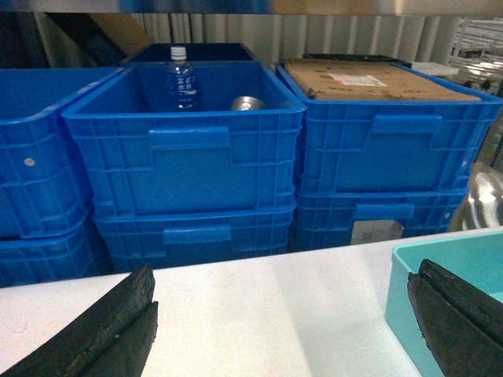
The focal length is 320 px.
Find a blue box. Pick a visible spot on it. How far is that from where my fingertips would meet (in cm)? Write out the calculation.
Where the fingertips would meet: at (286, 268), depth ≈ 10.0 cm
Blue box: at (156, 161), depth ≈ 43.5 cm
Forward = object depth - fingertip depth = 43.5 - 10.0 = 33.5 cm
Right of the fingertips ≈ -14.9 cm
Down from the fingertips ≈ -7.1 cm
Straight-line distance = √(forward² + right² + down²) = √(33.5² + (-14.9)² + (-7.1)²) = 37.3 cm
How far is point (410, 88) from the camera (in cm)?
60.5
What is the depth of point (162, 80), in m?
0.75
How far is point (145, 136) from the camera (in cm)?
40.9
